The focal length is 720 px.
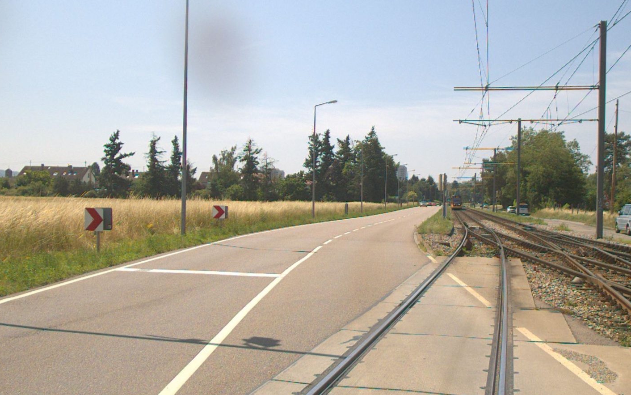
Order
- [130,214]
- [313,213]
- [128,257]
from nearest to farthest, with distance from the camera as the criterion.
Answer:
[128,257] < [130,214] < [313,213]

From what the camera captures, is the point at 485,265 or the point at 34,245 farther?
the point at 485,265

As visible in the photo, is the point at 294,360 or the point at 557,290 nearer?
the point at 294,360

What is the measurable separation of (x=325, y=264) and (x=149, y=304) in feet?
23.4

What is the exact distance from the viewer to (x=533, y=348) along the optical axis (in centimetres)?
778

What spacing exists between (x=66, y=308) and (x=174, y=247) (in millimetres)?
11041

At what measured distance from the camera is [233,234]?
94.8 ft

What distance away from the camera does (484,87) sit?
3788 centimetres

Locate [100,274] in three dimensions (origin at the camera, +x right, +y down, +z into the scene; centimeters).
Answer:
(-419, 143, 1424)

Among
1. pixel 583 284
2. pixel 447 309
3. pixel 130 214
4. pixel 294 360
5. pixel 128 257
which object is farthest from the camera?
pixel 130 214

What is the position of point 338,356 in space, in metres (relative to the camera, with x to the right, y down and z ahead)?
(0.24, 1.54, 7.34)

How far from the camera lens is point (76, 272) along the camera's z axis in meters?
13.8

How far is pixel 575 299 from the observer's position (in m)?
12.1

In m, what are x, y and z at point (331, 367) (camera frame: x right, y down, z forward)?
(0.15, 1.54, 6.89)

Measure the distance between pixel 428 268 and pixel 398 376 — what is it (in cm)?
1045

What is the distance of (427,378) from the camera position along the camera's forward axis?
6378 mm

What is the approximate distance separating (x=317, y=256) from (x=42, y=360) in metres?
12.9

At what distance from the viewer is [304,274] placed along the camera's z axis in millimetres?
14733

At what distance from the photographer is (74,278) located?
13.3m

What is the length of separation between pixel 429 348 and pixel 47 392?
12.7ft

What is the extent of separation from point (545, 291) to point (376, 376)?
712 centimetres

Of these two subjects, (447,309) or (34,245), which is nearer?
(447,309)

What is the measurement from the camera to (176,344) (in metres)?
7.77
